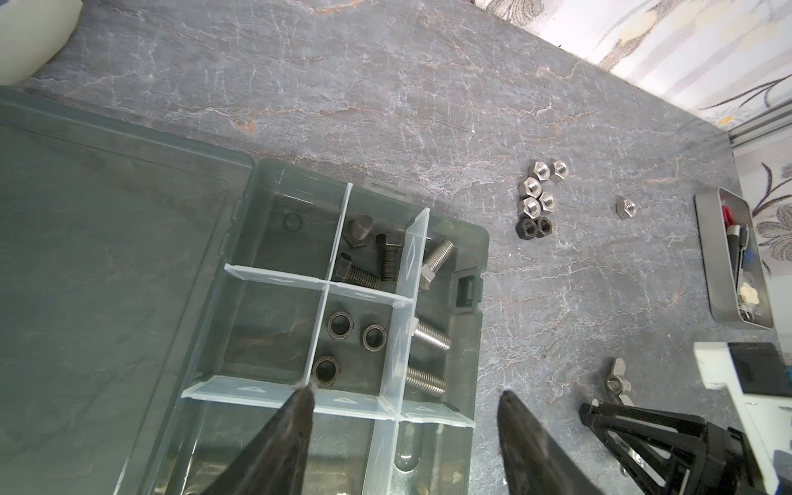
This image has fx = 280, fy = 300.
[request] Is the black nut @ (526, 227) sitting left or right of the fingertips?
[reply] With the gripper as reference, the black nut @ (526, 227) sits to the right.
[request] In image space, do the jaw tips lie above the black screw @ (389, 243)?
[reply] No.
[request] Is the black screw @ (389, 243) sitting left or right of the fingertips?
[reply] With the gripper as reference, the black screw @ (389, 243) sits to the left.
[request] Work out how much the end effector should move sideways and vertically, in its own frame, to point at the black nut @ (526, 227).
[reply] In the gripper's frame, pointing the fingers straight at the black nut @ (526, 227) calls for a shift of 14.6 cm right and 4.3 cm down.
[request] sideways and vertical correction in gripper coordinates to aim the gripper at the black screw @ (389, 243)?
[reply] To line the gripper up with the black screw @ (389, 243) in its own frame, it should move 1.1 cm left and 2.0 cm down.
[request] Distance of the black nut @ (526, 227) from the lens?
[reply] Looking through the camera, the black nut @ (526, 227) is about 32.6 cm away.
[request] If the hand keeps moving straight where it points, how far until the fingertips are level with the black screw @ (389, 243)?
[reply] The gripper's remaining advance to be level with the black screw @ (389, 243) is 15.6 cm.
